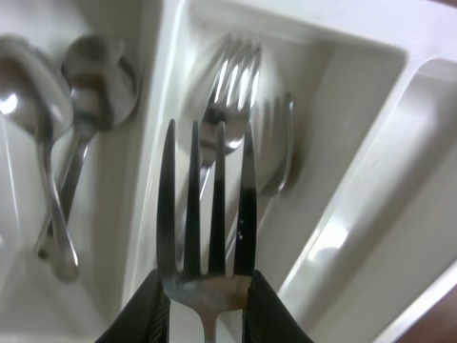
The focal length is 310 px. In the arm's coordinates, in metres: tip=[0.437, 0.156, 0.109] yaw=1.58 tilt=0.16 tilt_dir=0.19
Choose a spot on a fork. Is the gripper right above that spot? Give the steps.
Fork: pixel (212, 292)
Going straight down, the gripper lands at: (202, 283)
Error right in the picture ≈ 0.003 m
Error up in the picture ≈ 0.002 m
Picture right, in the arm's axes = (cos(yaw), sin(yaw)) = (cos(1.58), sin(1.58)) = (-0.009, 1.000)
Picture up, in the arm's axes = (-sin(yaw), cos(yaw)) = (-1.000, -0.009)
Move = error right × picture right + error up × picture up = 0.003 × (-0.009, 1.000) + 0.002 × (-1.000, -0.009) = (-0.002, 0.003) m
New position = tip + move = (0.437, 0.156) + (-0.002, 0.003) = (0.435, 0.159) m
Length of the move = √((-0.002)² + 0.003²) = 0.004 m
Lined up (within 0.02 m)? 0.004 < 0.02, so yes
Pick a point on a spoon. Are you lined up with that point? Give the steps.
Spoon: pixel (29, 89)
Going straight down, the gripper lands at: (202, 283)
Error right in the picture ≈ -0.086 m
Error up in the picture ≈ 0.030 m
Picture right, in the arm's axes = (cos(yaw), sin(yaw)) = (cos(1.58), sin(1.58)) = (-0.009, 1.000)
Picture up, in the arm's axes = (-sin(yaw), cos(yaw)) = (-1.000, -0.009)
Move = error right × picture right + error up × picture up = -0.086 × (-0.009, 1.000) + 0.030 × (-1.000, -0.009) = (-0.029, -0.086) m
New position = tip + move = (0.437, 0.156) + (-0.029, -0.086) = (0.408, 0.070) m
Length of the move = √((-0.029)² + (-0.086)²) = 0.091 m
Lined up (within 0.02 m)? 0.091 ≥ 0.02, so no
